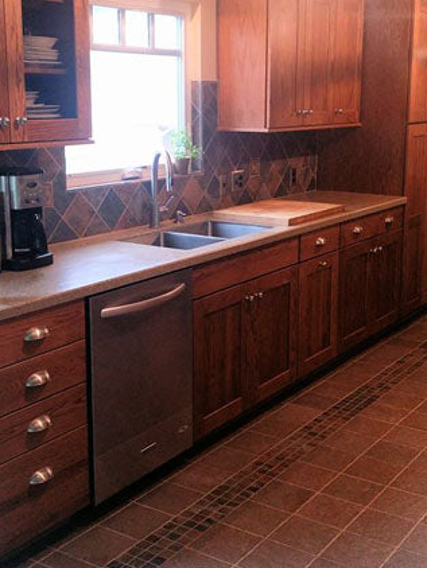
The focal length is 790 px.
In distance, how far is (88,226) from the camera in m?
3.60

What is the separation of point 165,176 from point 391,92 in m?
1.79

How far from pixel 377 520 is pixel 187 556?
73 cm

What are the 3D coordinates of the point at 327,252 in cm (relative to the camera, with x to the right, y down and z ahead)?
(62, -17, 425)

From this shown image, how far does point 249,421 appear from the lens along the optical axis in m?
3.78

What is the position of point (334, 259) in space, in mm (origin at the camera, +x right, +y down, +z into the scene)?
(666, -138, 4324)

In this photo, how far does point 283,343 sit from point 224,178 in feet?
3.57

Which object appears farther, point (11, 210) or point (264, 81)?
point (264, 81)

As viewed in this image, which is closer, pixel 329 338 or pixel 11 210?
pixel 11 210

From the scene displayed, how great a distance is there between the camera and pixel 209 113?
4.30 meters

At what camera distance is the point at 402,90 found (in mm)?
4919

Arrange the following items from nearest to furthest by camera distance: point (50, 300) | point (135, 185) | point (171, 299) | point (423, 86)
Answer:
point (50, 300)
point (171, 299)
point (135, 185)
point (423, 86)

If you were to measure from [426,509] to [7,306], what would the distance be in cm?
174

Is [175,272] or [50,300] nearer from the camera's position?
[50,300]

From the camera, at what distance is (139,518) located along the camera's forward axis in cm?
294

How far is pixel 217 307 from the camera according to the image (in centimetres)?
340

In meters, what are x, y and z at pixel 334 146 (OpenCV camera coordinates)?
(0.82, -0.93, 5.28)

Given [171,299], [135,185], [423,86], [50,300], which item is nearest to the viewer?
[50,300]

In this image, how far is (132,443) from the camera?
9.86 feet

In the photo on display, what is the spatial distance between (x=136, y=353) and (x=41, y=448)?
1.70 feet

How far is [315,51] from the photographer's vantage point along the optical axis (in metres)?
4.51

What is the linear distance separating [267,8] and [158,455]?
2.36 metres

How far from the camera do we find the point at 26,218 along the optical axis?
294 cm
